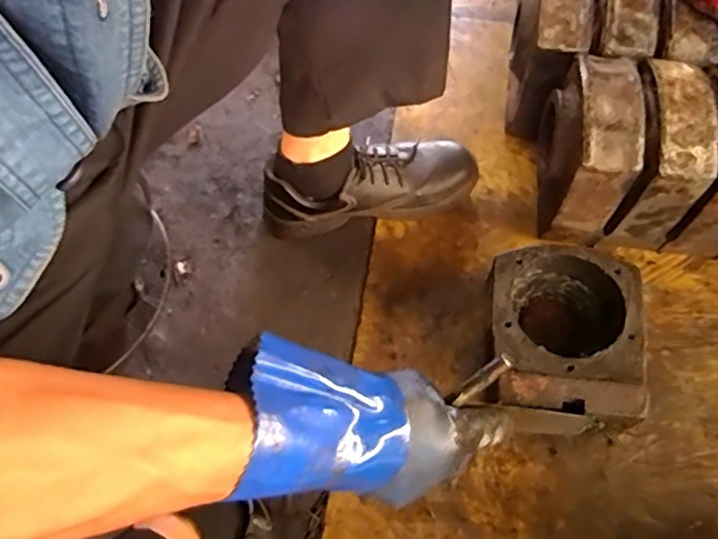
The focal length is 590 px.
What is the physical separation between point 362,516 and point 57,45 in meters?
0.517

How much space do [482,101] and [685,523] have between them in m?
0.596

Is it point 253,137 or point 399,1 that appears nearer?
point 399,1

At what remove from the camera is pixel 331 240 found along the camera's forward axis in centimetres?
75.4

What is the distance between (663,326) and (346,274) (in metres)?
0.390

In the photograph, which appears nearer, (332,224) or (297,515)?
(297,515)

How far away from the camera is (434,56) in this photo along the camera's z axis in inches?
23.51

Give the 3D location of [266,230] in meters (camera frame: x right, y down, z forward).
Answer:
(-0.119, -0.050, 0.767)

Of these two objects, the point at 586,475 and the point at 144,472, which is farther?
the point at 586,475

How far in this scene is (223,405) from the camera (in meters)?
0.342

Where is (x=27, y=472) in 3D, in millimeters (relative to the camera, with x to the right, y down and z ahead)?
(-143, 88, 265)

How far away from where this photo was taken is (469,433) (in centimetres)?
40.9

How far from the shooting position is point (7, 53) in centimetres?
21.7

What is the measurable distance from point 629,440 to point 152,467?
0.518m

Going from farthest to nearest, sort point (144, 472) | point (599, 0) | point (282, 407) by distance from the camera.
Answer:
1. point (599, 0)
2. point (282, 407)
3. point (144, 472)

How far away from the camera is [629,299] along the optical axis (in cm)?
61.4

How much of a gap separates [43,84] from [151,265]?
0.418 meters

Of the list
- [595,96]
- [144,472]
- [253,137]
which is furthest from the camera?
[253,137]

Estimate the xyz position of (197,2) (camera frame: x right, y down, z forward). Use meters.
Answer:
(-0.117, -0.195, 0.436)

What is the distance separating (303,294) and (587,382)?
0.339m

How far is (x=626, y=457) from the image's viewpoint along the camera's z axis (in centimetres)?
61.6

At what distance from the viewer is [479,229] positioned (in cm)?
74.7

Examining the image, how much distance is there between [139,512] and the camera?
0.314 meters
